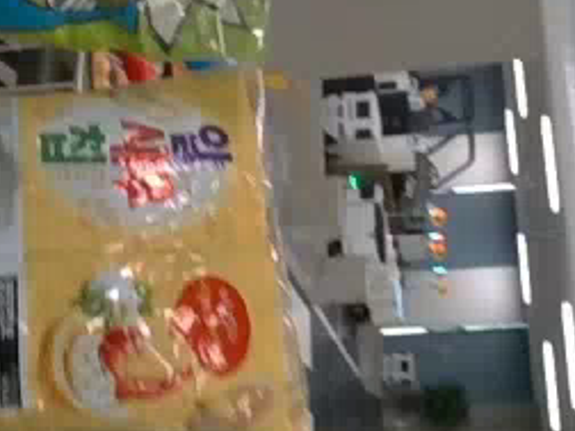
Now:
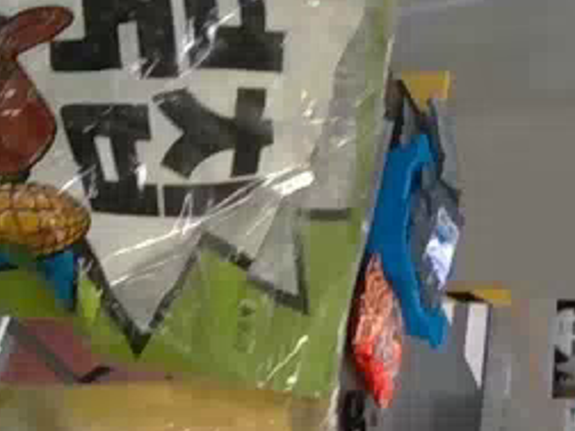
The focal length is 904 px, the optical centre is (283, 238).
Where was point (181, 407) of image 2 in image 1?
[198, 83]
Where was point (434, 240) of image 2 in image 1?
hidden
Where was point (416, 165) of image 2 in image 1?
out of view
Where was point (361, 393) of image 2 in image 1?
hidden
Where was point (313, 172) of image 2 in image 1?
out of view
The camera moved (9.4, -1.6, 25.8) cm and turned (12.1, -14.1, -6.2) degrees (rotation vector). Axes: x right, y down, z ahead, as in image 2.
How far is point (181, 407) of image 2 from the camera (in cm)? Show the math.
In image 1: (198, 83)
Lens distortion: small
Without the rotation = (198, 83) rotated by (-12.1, 14.1, 6.2) degrees = (429, 279)
Parallax in x = 429 - 181 = 248 px
Pixels from centre = 429 - 283 = 146 px
Depth = (focal length · move right - pixels from centre · move ahead) / parallax = (904 · 9.4 - 146 · 25.8) / 248 = (8497.6 - 3766.8) / 248 = 4730.8 / 248 = 19.1 cm
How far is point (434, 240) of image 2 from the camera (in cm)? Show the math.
In image 1: hidden, so can't triangulate
Estimated depth ≈ 150.8 cm
